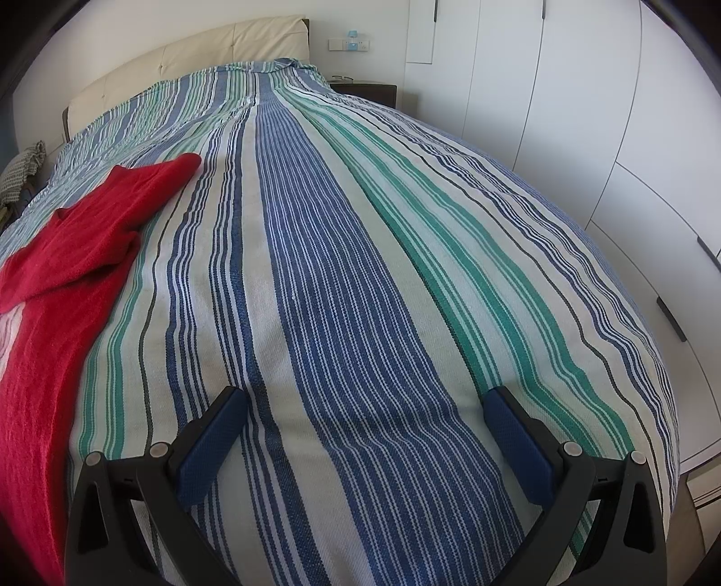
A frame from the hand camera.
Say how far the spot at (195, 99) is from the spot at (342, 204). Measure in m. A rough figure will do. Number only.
1.26
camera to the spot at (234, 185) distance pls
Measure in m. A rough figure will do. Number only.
0.17
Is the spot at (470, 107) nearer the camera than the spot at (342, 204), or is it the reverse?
spot at (342, 204)
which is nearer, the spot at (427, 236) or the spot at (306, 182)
spot at (427, 236)
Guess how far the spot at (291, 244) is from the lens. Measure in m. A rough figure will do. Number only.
0.13
